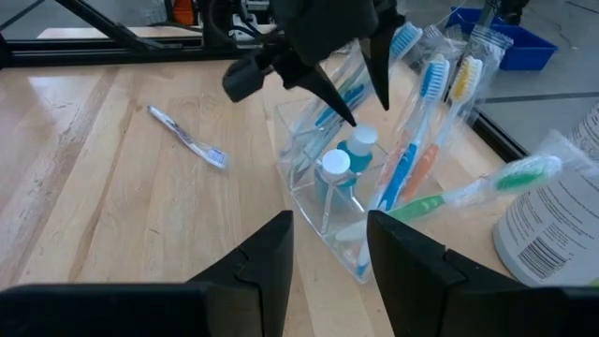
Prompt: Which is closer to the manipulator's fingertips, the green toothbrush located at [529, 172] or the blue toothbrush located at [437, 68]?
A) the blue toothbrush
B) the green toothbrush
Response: B

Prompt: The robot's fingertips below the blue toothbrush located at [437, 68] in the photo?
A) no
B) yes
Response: B

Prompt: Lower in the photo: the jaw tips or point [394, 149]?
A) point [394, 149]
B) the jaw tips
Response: B

